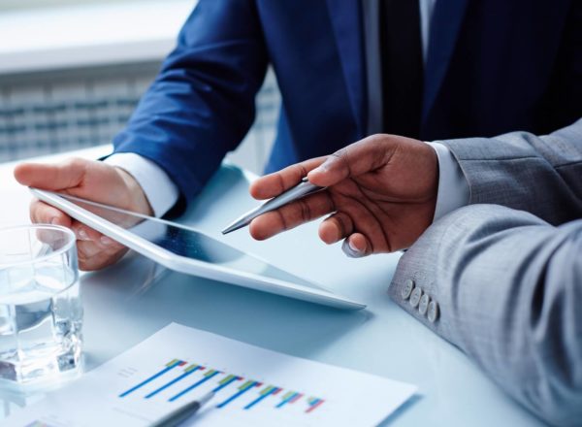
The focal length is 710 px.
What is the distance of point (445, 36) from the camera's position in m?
1.19

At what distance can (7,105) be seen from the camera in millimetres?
2006

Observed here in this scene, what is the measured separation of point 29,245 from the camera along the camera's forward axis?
2.20ft

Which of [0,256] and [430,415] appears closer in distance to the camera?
[430,415]

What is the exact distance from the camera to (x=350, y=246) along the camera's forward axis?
76 cm

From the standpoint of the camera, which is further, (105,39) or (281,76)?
(105,39)

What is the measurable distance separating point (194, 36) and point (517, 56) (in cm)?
57

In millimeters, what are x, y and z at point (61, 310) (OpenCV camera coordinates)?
(-198, 83, 614)

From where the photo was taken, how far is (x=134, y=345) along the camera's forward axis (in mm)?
641

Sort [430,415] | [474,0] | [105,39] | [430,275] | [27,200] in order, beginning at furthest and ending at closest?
[105,39]
[474,0]
[27,200]
[430,275]
[430,415]

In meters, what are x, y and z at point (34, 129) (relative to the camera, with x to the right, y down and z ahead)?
(-0.74, -0.24, 2.06)

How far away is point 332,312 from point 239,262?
0.34 feet

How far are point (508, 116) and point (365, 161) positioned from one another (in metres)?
0.62

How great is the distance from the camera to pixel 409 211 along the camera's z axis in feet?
2.72

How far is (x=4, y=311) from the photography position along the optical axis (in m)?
0.59

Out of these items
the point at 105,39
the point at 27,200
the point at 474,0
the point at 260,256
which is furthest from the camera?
the point at 105,39

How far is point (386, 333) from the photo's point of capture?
0.64m

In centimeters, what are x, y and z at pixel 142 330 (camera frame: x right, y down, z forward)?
(-14, 11, 67)

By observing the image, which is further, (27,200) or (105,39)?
(105,39)

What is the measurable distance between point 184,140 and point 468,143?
430mm

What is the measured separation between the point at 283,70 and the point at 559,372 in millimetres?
921

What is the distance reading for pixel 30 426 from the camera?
0.52 m

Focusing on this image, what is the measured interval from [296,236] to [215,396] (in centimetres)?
34
